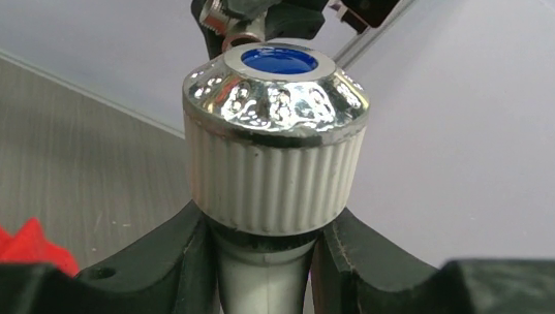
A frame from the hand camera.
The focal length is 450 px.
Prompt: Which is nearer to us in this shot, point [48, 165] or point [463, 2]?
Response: point [48, 165]

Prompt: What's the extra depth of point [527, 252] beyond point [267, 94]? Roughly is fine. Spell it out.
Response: fifty-three centimetres

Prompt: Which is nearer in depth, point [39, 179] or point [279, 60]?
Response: point [279, 60]

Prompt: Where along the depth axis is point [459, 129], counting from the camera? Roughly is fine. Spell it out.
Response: seventy-three centimetres

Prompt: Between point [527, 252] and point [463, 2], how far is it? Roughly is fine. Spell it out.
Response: forty-five centimetres

